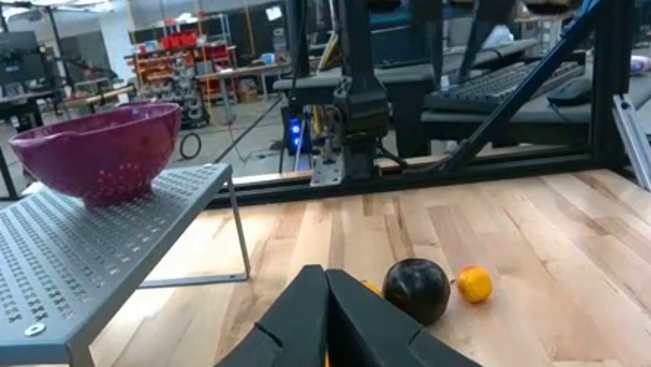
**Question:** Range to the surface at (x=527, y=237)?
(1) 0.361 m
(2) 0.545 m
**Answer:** 2

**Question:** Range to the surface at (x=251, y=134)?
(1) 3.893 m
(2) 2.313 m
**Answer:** 1

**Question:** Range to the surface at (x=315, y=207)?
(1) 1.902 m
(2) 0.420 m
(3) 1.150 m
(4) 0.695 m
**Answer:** 4

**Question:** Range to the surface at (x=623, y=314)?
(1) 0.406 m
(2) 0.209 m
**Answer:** 1

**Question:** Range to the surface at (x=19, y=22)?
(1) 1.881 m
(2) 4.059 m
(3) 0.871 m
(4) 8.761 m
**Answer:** 2

